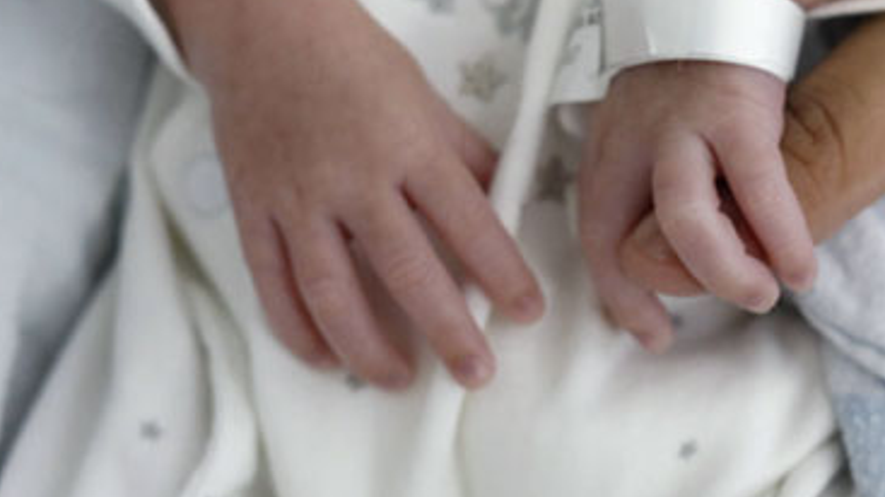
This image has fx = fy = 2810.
camera range to the surface at [512, 160]: 18 inches
the white hospital wristband at [676, 30] distance from viewpoint: 16 inches
estimated depth of the surface at [355, 37]: 17 inches
estimated depth of the surface at [466, 232]: 17 inches
the white hospital wristband at [676, 30]–the surface at [512, 160] distance: 2 inches
